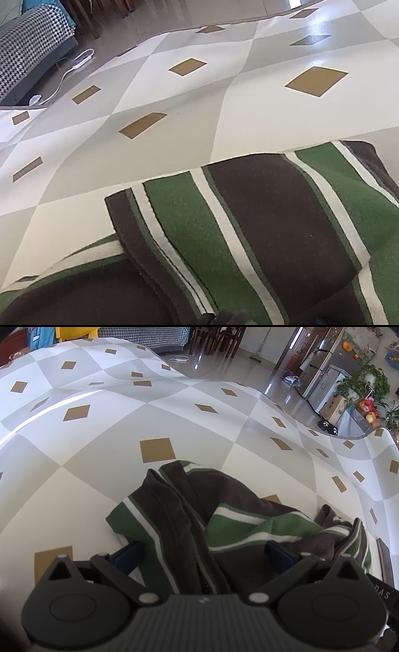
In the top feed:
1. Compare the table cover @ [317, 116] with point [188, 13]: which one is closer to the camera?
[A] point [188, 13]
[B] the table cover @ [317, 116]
[B] the table cover @ [317, 116]
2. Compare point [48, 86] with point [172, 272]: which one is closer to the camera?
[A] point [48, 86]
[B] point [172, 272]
[B] point [172, 272]
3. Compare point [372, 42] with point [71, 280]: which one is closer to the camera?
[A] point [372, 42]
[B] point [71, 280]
[B] point [71, 280]
